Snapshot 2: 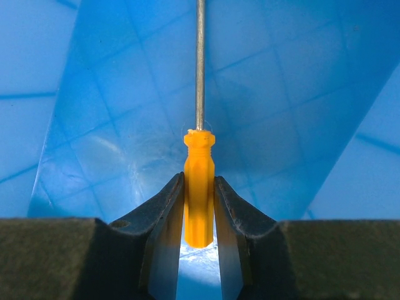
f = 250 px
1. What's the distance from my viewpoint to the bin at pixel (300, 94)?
Around 14 centimetres.
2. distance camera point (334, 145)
Around 15 centimetres.
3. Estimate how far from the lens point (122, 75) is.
Around 15 centimetres.
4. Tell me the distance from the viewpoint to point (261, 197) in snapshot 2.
Around 16 centimetres.
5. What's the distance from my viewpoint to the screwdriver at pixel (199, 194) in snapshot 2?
Around 14 centimetres.
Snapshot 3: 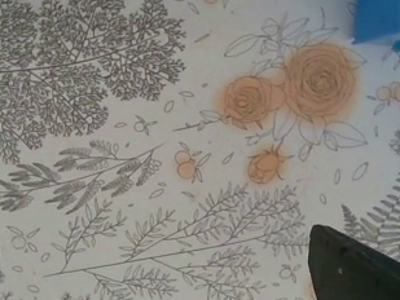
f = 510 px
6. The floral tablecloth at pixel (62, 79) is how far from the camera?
Around 28 centimetres.
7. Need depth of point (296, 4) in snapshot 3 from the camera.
Around 29 centimetres.
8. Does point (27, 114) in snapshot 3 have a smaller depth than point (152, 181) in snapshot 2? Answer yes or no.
No.
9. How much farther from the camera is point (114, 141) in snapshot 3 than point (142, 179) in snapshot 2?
12 centimetres.
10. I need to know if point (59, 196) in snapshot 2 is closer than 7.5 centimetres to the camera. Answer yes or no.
No.
